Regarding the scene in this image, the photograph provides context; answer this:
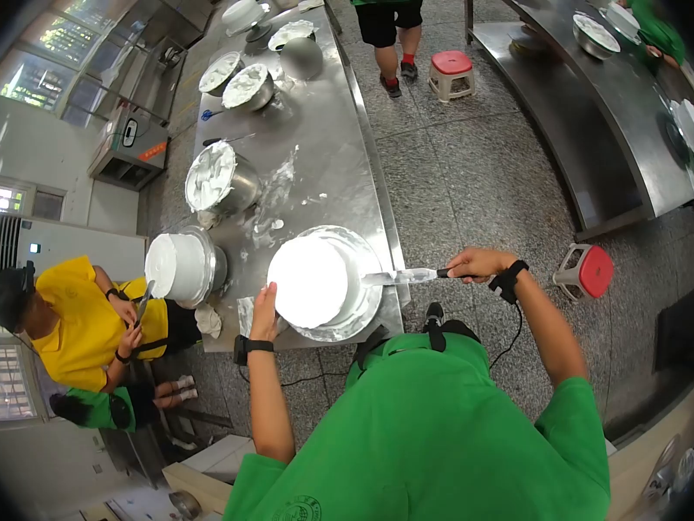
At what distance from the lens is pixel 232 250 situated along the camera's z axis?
2.938ft

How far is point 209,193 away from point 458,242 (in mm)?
1199

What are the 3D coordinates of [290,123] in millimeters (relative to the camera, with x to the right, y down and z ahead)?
(-206, -508, 877)

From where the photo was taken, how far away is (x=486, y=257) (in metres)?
0.473

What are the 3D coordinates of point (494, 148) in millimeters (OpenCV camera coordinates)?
(869, -661, 1289)

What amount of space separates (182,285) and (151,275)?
138 mm

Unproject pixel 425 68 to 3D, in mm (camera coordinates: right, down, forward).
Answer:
(551, -1332, 1441)

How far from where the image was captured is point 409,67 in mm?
1306

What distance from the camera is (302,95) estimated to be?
2.832 feet

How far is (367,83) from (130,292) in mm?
1852

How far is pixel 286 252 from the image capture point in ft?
1.928

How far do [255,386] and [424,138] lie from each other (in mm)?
1538

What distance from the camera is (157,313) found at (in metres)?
0.867

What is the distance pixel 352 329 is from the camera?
0.628 m

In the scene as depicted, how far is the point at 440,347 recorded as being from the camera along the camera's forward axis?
0.477 m

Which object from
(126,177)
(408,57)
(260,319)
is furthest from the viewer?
(126,177)

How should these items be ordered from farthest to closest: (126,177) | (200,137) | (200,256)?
(126,177), (200,137), (200,256)

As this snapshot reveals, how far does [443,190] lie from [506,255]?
41.10 inches

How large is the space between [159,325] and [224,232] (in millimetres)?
484

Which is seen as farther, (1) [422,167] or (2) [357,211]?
(1) [422,167]

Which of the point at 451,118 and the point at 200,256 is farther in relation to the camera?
the point at 451,118

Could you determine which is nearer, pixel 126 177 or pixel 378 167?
pixel 378 167

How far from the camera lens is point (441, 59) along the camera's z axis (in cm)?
117.4
